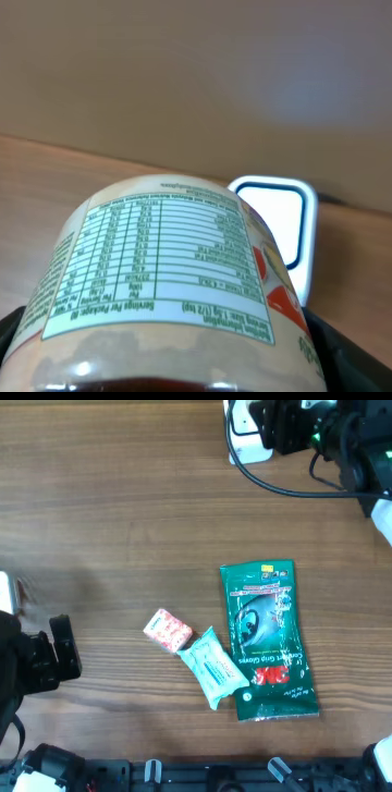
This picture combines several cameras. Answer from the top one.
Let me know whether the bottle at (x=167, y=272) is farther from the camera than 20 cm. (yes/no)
No.
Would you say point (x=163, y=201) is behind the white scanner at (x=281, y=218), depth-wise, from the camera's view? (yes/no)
No.
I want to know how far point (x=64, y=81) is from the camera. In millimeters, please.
447
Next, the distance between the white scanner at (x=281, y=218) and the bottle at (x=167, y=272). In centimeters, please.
30.2
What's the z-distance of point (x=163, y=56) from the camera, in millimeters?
361
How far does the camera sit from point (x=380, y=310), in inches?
14.6
